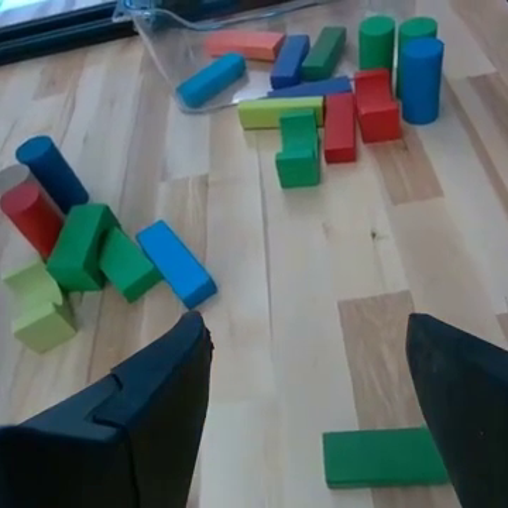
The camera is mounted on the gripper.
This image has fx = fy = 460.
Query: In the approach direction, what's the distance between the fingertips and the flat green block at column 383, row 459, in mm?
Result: 76mm
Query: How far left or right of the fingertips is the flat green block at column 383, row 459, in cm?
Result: right: 4.5cm
